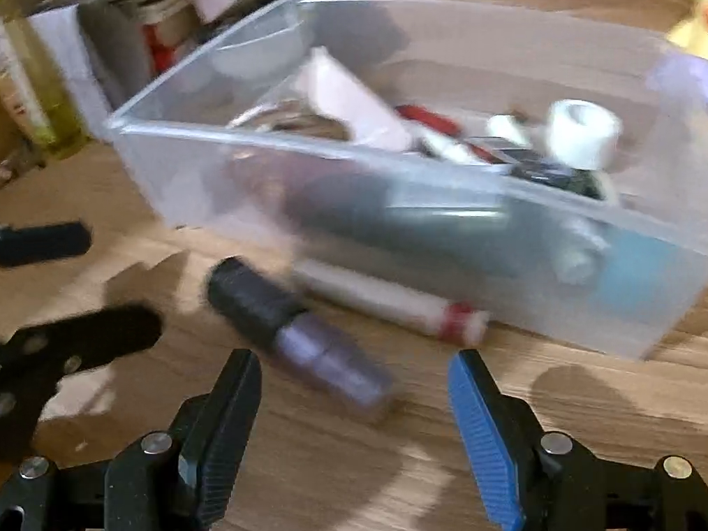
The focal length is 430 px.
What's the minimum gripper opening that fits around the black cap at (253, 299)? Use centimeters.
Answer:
roughly 2.3 centimeters
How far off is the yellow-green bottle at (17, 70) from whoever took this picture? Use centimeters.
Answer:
roughly 26.7 centimeters
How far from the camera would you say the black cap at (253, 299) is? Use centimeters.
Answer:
roughly 16.3 centimeters
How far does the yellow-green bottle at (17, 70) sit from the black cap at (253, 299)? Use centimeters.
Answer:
roughly 32.6 centimeters
